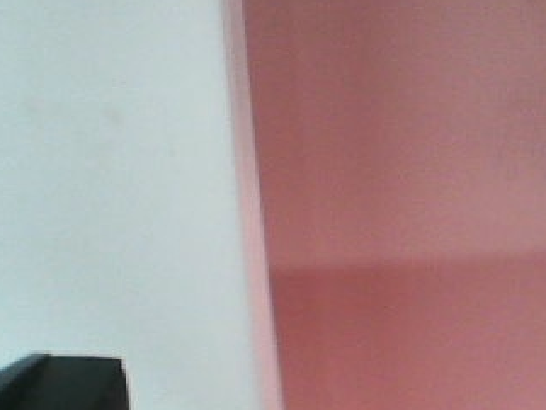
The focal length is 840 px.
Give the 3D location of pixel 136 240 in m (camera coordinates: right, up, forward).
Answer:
(-0.044, -0.012, 0.277)

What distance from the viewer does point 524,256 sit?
0.930 ft

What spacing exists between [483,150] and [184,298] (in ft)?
0.370

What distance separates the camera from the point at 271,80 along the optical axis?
0.271 m

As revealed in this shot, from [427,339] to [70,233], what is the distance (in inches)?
4.79

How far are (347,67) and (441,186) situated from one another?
0.167 feet

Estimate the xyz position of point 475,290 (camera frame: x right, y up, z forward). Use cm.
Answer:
(6.9, -2.9, 28.3)

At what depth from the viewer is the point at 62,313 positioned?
273 millimetres

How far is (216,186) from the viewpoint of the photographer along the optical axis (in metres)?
0.283

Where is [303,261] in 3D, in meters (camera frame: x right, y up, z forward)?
(0.010, -0.018, 0.263)

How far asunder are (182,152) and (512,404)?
141 mm

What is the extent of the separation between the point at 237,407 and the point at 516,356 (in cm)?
9.8

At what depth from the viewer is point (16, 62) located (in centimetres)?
27.0

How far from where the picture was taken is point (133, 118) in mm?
275

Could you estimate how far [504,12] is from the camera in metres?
0.286

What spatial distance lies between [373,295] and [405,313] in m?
0.015

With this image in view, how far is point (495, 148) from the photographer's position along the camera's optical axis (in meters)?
0.284

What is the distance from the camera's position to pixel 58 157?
272 millimetres
